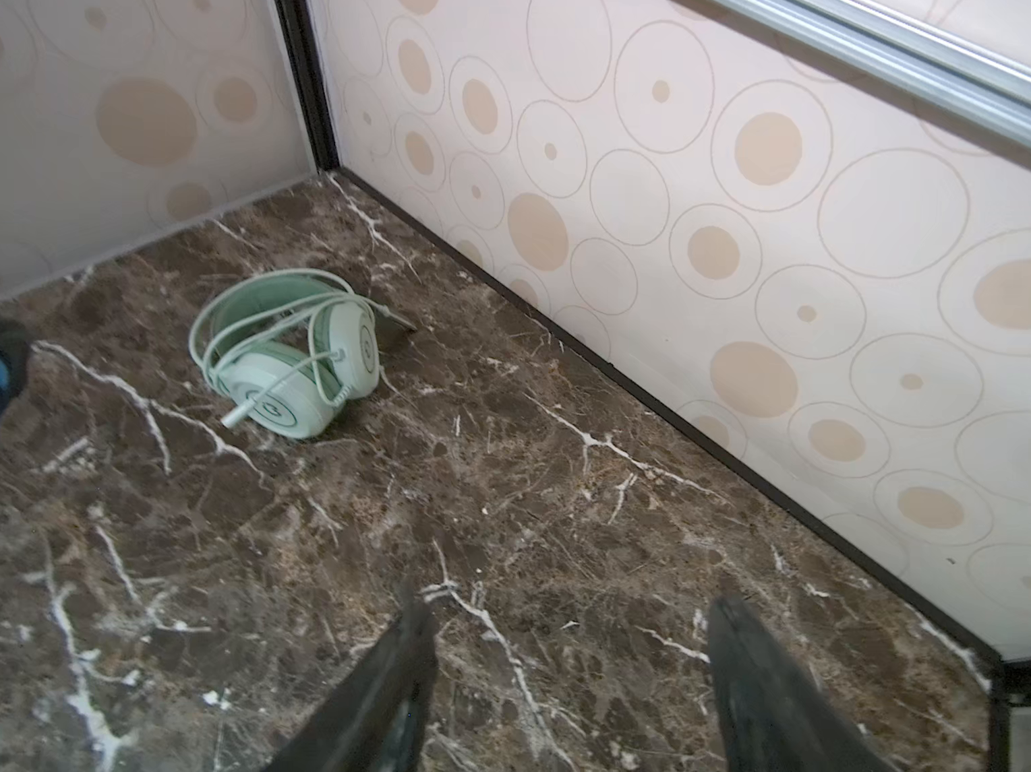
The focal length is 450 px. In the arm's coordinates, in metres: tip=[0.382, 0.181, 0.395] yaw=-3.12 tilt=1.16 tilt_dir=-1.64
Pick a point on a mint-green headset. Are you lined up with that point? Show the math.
Mint-green headset: pixel (289, 389)
Where the gripper would land if it went straight down: (480, 727)
Gap right in the picture ≈ -0.209 m
Gap up in the picture ≈ 0.234 m
Picture right, in the arm's axes = (cos(yaw), sin(yaw)) = (cos(-3.12), sin(-3.12)) = (-1.000, -0.022)
Picture up, in the arm's axes = (-sin(yaw), cos(yaw)) = (0.022, -1.000)
Move = gap right × picture right + gap up × picture up = -0.209 × (-1.000, -0.022) + 0.234 × (0.022, -1.000) = (0.214, -0.229) m
Goal = tip + move = (0.382, 0.181) + (0.214, -0.229) = (0.596, -0.048) m
Distance to move = √(0.214² + (-0.229)²) = 0.313 m
Lined up (within 0.02 m)? 0.313 ≥ 0.02, so no
